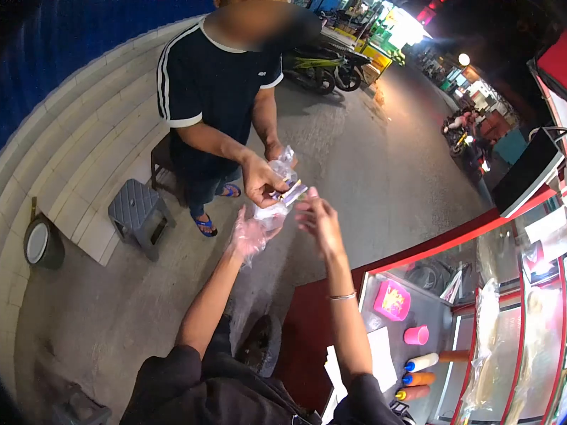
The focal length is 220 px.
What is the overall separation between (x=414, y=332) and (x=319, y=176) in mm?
1853

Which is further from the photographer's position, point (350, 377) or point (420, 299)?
point (420, 299)

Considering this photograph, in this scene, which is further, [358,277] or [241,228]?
[358,277]

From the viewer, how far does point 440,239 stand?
1.496ft

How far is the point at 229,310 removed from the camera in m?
1.29

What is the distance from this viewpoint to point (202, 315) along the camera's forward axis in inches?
15.54

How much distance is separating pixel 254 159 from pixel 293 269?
134.1cm

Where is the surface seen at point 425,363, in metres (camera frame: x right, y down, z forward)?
(0.553, 0.588, 0.562)

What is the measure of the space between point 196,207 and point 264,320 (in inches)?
35.88

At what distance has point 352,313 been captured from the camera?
1.204 ft

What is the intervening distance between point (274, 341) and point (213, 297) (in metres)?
0.70

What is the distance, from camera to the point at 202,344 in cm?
36.1

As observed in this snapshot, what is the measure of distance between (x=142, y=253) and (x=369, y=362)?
1.42 m

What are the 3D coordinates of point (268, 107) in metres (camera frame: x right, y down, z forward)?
(-0.049, -0.335, 0.636)

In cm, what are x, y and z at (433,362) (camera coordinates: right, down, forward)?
(60.6, 60.7, 56.6)

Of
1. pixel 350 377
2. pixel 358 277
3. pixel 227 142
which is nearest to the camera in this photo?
pixel 350 377

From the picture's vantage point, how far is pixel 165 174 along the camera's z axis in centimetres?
148.1

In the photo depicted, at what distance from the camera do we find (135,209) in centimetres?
98.4

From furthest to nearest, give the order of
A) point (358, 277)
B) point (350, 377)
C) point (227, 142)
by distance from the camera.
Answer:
point (358, 277), point (227, 142), point (350, 377)

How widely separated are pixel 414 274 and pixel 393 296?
1477mm

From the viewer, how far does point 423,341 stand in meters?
0.57

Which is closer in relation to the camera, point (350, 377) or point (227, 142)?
point (350, 377)

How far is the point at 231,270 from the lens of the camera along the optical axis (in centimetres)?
49.8
